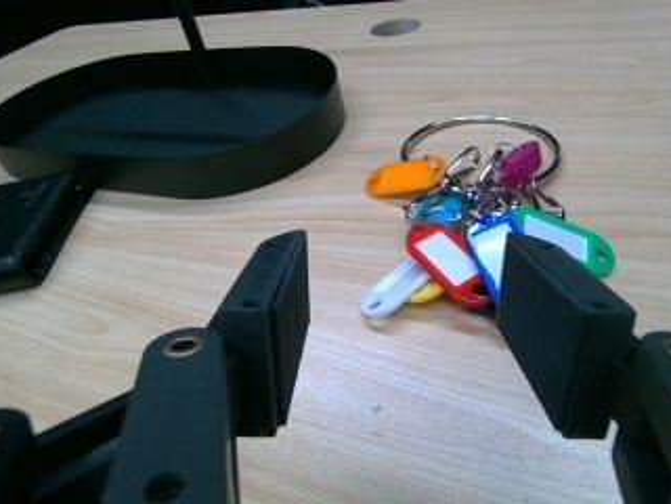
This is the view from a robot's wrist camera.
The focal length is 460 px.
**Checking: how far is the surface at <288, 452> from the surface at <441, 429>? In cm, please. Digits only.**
5.2

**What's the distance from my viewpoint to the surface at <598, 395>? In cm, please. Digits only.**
7.4

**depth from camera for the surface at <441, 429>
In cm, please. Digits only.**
14.8

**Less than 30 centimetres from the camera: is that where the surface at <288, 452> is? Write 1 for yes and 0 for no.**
1

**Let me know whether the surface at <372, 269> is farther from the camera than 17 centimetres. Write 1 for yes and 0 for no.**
1

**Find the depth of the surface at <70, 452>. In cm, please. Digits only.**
6.6

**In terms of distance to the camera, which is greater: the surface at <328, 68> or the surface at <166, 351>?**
surface at <328, 68>

